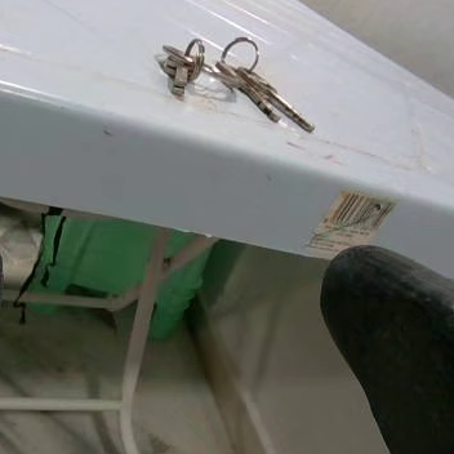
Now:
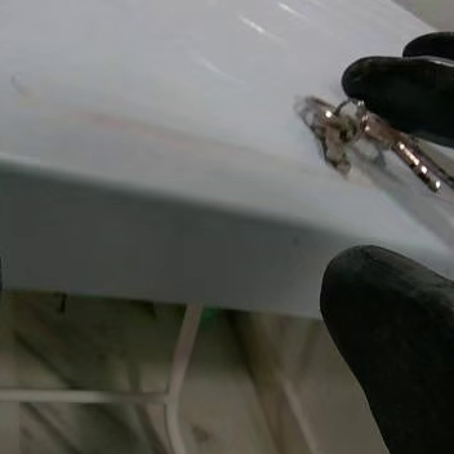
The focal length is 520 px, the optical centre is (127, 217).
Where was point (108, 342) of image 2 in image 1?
[66, 355]
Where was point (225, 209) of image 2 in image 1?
[33, 97]
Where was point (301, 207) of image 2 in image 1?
[113, 105]
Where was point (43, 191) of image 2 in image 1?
out of view
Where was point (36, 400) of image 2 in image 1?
out of view
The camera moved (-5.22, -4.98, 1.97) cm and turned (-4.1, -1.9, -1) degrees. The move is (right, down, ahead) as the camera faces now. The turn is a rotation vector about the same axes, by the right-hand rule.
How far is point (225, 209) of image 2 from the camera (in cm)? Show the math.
Same point in image 1: (33, 97)
Lens distortion: small
With the camera's turn undone = (33, 97) rotated by (4.1, 1.9, 1) degrees = (52, 56)
Parallax in x = 52 - 225 = -173 px
Pixels from centre = 52 - 127 = -75 px
Depth = (focal length × move right - pixels from centre × move ahead) / parallax = (520 × (-5.22) - (-75) × 1.97) / (-173) = (-2714.4 - (-147.75)) / (-173) = -2566.65 / (-173) = 14.8 cm
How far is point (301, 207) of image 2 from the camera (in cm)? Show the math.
Same point in image 1: (113, 105)
Lens distortion: small
With the camera's turn undone = (113, 105) rotated by (4.1, 1.9, 1) degrees = (132, 65)
Parallax in x = 132 - 301 = -169 px
Pixels from centre = 132 - 127 = 5 px
Depth = (focal length × move right - pixels from centre × move ahead) / parallax = (520 × (-5.22) - 5 × 1.97) / (-169) = (-2714.4 - 9.85) / (-169) = -2724.25 / (-169) = 16.1 cm
